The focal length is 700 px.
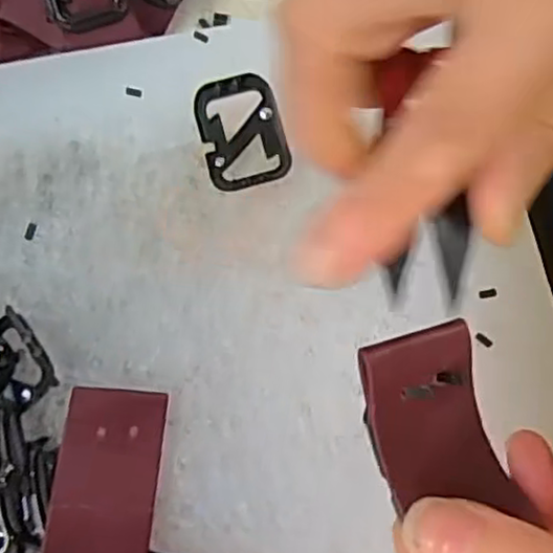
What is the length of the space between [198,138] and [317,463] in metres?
0.11

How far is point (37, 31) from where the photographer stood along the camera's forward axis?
0.27 m

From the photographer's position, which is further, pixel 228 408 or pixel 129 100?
pixel 129 100

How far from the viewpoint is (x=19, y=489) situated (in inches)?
8.15

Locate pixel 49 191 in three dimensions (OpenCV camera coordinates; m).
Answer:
(-0.075, -0.029, 0.242)

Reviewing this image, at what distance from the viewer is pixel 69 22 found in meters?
0.26

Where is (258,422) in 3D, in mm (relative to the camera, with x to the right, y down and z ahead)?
(-5, 43, 218)

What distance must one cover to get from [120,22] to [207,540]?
6.97 inches

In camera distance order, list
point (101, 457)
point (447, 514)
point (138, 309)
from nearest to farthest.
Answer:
point (447, 514)
point (101, 457)
point (138, 309)

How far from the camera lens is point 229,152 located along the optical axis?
0.23 metres

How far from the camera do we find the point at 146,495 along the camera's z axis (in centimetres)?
20.9

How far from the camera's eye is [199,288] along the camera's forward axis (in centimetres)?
23.0

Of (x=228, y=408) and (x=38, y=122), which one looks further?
(x=38, y=122)

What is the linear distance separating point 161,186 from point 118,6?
7.3 cm

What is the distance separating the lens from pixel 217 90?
237mm

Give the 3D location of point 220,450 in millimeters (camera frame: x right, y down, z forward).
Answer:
(-16, 51, 216)

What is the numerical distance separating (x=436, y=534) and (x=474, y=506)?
0.034 ft

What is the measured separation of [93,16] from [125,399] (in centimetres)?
13.7

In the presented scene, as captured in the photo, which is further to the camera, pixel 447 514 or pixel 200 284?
pixel 200 284

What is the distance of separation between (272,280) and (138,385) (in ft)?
0.17

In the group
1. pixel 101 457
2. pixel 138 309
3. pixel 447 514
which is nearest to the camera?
pixel 447 514

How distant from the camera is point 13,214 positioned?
241mm

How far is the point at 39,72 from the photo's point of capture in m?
0.25
